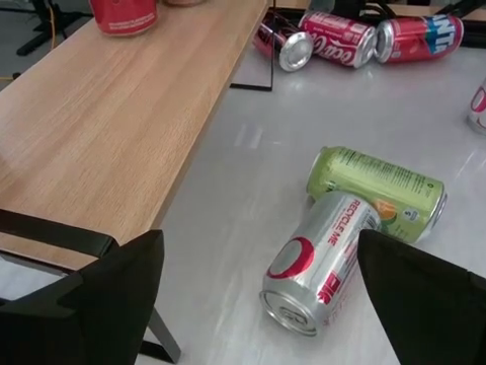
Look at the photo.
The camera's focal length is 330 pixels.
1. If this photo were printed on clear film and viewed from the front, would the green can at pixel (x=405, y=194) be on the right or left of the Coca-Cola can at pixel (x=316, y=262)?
Right.
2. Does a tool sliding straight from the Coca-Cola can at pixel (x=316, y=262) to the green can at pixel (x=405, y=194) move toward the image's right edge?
Yes.
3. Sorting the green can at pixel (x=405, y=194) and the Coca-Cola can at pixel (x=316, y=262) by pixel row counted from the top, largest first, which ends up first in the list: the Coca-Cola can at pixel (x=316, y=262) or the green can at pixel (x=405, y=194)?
The Coca-Cola can.
